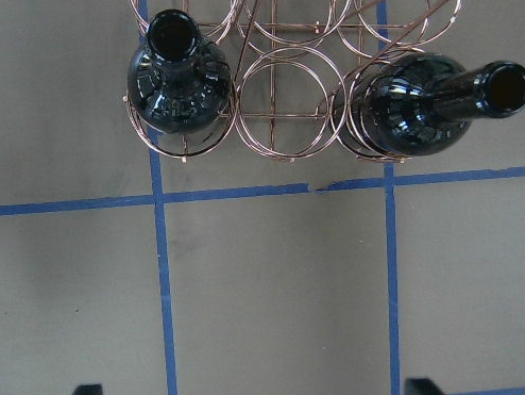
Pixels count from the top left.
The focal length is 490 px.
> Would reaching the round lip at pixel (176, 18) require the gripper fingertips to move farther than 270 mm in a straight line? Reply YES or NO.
NO
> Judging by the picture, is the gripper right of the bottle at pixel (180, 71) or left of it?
right
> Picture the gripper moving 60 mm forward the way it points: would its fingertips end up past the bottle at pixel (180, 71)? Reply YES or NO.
NO
